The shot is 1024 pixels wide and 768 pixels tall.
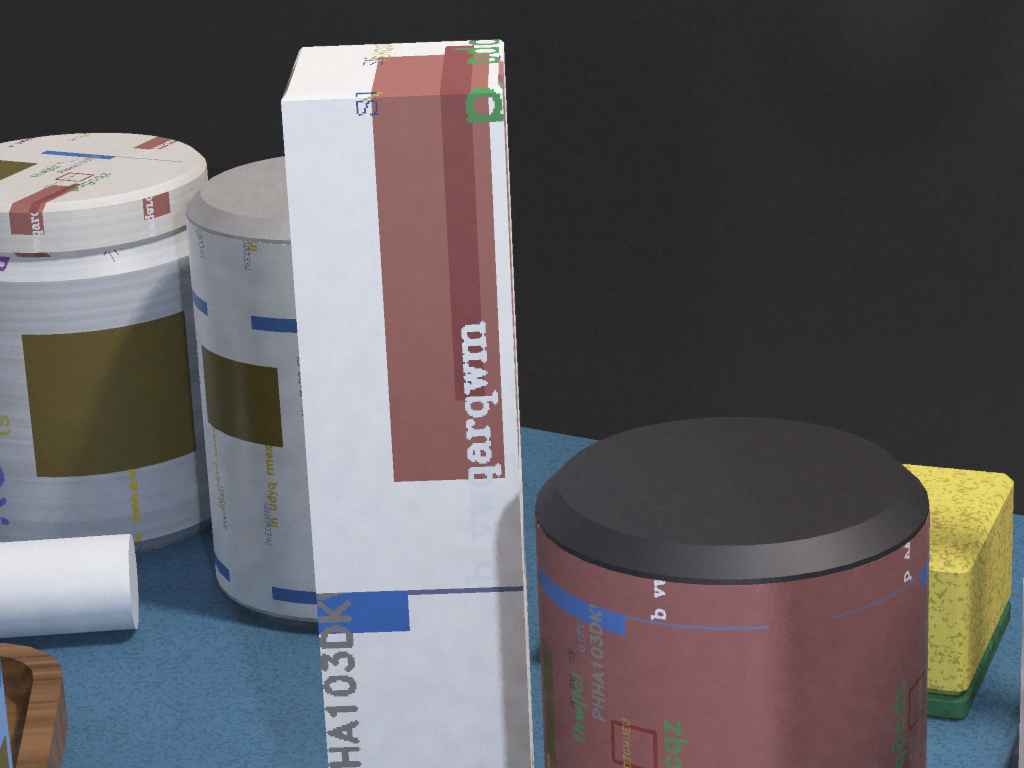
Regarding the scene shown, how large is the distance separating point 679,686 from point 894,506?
4.6cm

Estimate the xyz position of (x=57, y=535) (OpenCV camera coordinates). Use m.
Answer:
(-0.124, 0.041, 0.722)

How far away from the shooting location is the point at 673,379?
941mm

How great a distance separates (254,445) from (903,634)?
27.0 centimetres

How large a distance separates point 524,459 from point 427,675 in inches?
11.32

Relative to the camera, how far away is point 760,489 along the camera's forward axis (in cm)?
43.7

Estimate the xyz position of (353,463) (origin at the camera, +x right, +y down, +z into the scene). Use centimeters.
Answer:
(-2.9, 1.5, 49.0)

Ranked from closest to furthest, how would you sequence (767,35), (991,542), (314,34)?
(991,542) → (767,35) → (314,34)

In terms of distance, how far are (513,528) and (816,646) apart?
0.297 ft

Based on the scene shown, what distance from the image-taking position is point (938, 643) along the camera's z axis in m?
0.613

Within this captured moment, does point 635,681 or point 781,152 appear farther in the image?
point 781,152

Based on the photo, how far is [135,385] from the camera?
2.336 feet

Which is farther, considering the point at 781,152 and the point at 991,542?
the point at 781,152

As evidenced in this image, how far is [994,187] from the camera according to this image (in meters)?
0.853

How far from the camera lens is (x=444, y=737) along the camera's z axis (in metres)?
0.509

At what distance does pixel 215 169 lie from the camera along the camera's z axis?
3.354 ft

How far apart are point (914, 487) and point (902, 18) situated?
0.438 m

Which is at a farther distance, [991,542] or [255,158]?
[255,158]

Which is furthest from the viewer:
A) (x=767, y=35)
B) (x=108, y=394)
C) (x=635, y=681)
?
(x=767, y=35)

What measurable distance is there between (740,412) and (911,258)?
9.1 cm

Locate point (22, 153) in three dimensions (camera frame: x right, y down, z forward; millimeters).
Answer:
(-138, -65, 746)

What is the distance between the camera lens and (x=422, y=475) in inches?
19.31

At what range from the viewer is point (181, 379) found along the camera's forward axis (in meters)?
0.721
